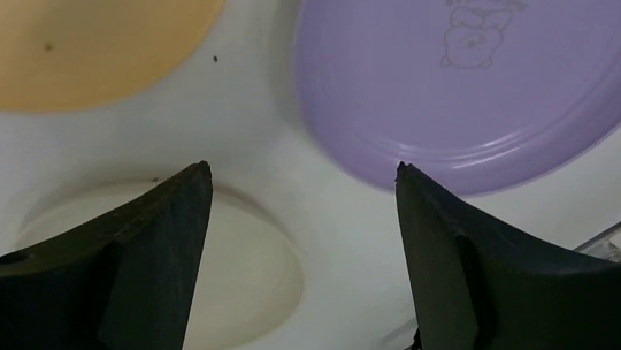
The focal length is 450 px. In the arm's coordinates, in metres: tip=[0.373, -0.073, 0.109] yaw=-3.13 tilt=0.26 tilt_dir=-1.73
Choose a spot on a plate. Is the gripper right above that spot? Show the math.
Plate: at (493, 14)
Where the gripper would land: (299, 44)
Offset right in the image ≈ 0.101 m
Offset up in the image ≈ 0.011 m
Image right, in the arm's axes = (cos(yaw), sin(yaw)) = (cos(-3.13), sin(-3.13)) = (-1.000, -0.012)
Image up, in the arm's axes = (-sin(yaw), cos(yaw)) = (0.012, -1.000)
Move = offset right × image right + offset up × image up = 0.101 × (-1.000, -0.012) + 0.011 × (0.012, -1.000) = (-0.101, -0.012) m
Target = tip + move = (0.373, -0.073) + (-0.101, -0.012) = (0.272, -0.085) m
Length of the move = √((-0.101)² + (-0.012)²) = 0.102 m
Lined up (within 0.02 m)? 0.102 ≥ 0.02, so no
